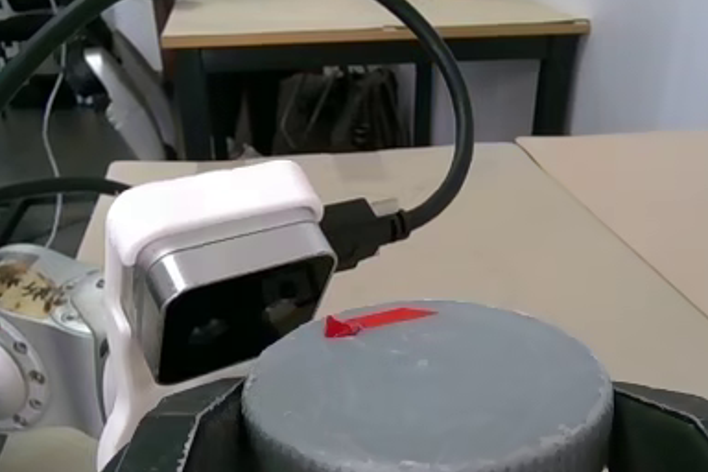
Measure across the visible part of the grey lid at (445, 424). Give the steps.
Physical span ≈ 4.4 cm
Endpoints: (247, 424), (609, 424)
Span in pixels = 609 − 247 = 362 px
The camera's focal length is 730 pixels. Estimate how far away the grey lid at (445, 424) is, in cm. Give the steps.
Depth = focal length × physical span ÷ span in pixels = 730 × 4.4 ÷ 362 = 8.9 cm
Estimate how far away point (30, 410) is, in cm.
24.7
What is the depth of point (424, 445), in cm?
8.3
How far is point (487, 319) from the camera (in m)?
0.115
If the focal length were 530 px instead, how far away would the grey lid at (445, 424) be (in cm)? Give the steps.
Depth = focal length × physical span ÷ span in pixels = 530 × 4.4 ÷ 362 = 6.4 cm
